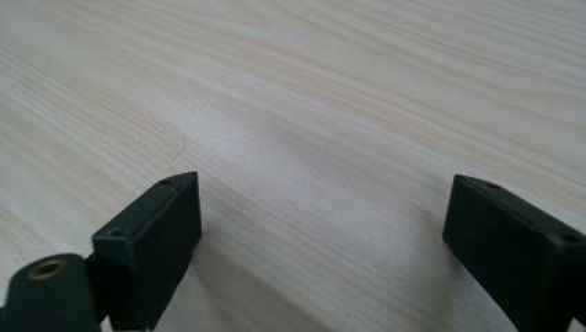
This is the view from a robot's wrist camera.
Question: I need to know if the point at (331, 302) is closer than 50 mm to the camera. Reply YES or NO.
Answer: NO.

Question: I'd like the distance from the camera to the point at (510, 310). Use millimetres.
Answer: 64 mm.

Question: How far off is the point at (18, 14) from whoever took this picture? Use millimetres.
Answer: 158 mm.

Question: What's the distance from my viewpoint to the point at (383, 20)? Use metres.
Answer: 0.156 m.

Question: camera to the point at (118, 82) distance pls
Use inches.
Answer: 5.3 in.

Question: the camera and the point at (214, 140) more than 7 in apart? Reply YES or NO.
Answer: NO.

